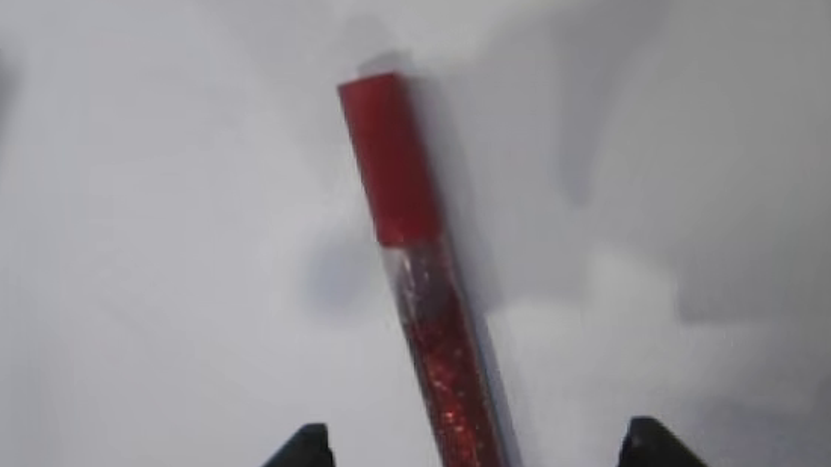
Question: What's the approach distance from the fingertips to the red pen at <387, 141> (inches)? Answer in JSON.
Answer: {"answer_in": 1.7}

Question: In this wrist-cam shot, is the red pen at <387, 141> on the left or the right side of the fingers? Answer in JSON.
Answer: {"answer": "left"}

